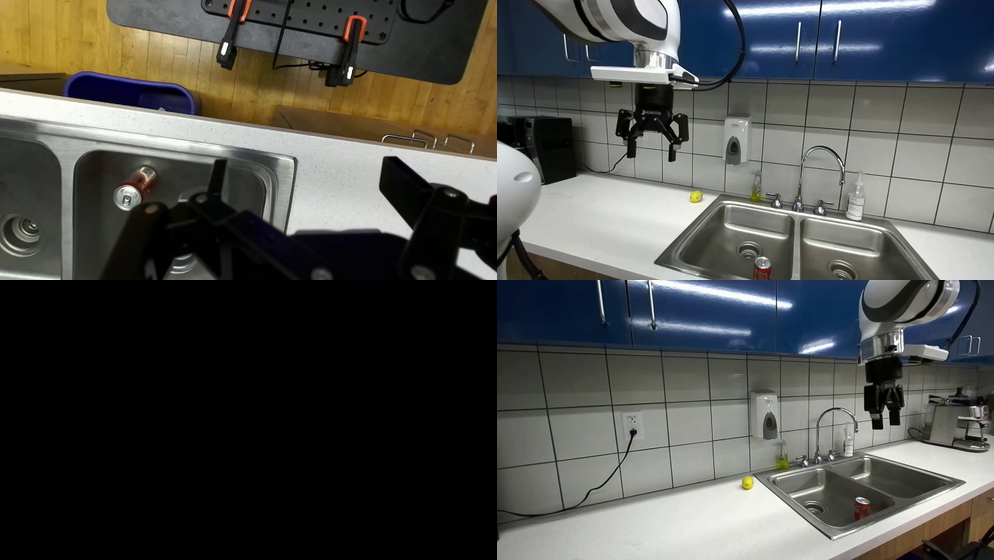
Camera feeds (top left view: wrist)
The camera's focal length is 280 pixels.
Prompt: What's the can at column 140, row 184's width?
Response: about 50mm

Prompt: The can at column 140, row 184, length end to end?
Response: about 108mm

